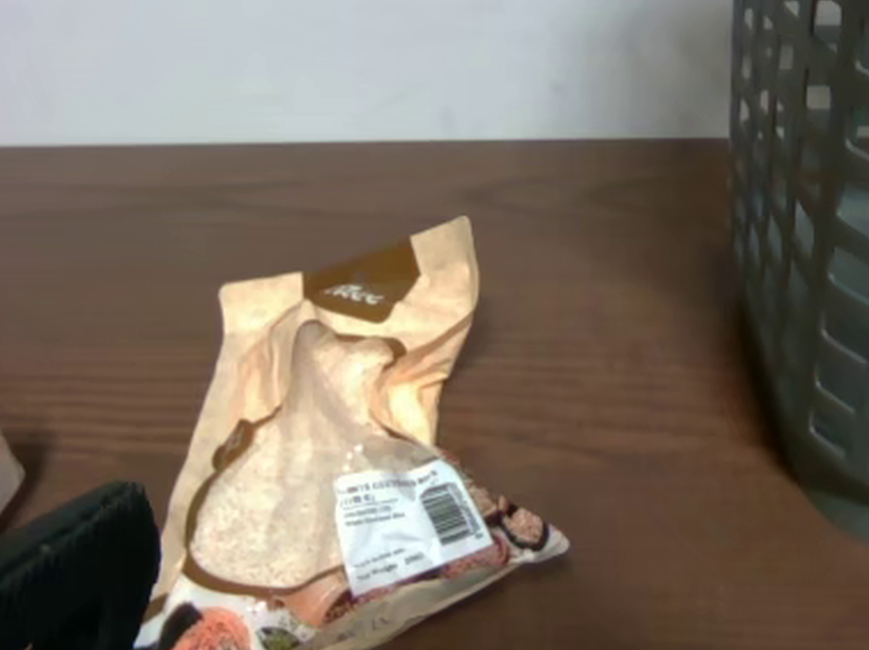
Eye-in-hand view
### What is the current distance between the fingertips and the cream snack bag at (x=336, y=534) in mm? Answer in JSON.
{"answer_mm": 181}

